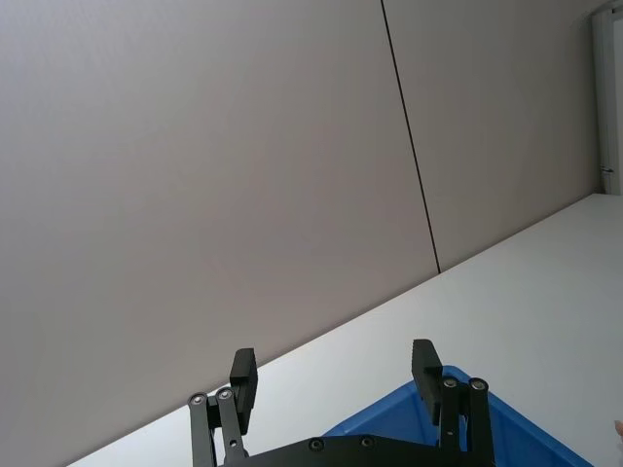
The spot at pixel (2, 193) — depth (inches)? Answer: 16.4 inches.
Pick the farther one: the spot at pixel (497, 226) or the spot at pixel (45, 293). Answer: The spot at pixel (497, 226).
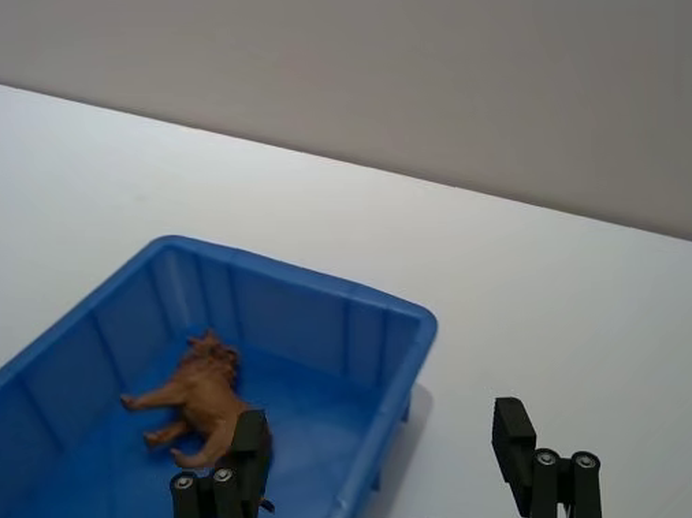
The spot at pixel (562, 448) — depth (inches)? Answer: 11.9 inches.
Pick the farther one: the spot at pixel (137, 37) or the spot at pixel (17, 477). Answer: The spot at pixel (137, 37).
